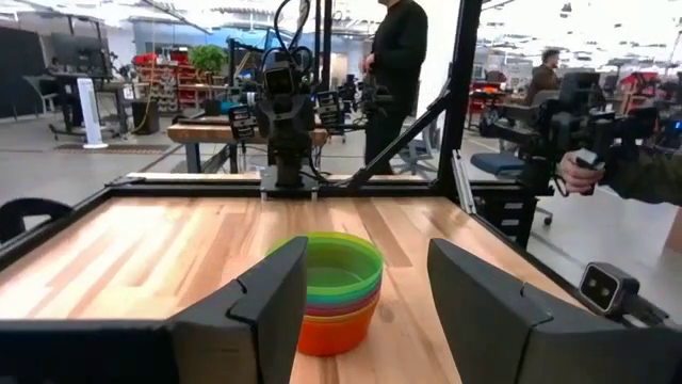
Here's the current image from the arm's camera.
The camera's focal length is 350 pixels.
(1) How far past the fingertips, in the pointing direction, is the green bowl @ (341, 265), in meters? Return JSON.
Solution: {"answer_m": 0.222}
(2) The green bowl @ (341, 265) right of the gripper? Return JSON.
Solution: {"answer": false}
